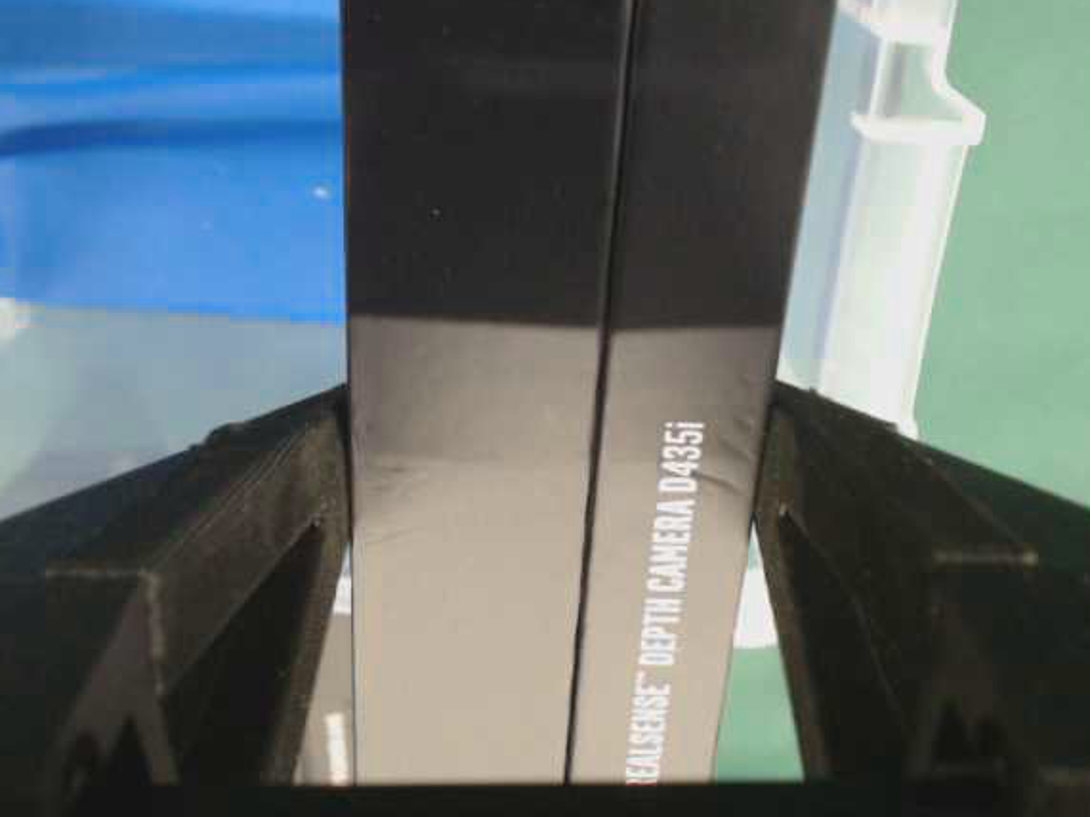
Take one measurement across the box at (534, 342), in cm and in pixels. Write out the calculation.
Physical size ≈ 5.0 cm
Edges: (350, 342), (779, 342)
Size in the image = 779 − 350 = 429 px
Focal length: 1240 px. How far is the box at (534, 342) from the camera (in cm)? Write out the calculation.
Depth = focal length × physical size / size in the image = 1240 × 5.0 / 429 = 14.5 cm
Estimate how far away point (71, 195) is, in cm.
41.0
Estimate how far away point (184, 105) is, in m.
0.40
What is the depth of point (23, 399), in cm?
46.7
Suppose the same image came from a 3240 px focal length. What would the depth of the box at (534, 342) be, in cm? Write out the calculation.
Depth = focal length × physical size / size in the image = 3240 × 5.0 / 429 = 37.8 cm
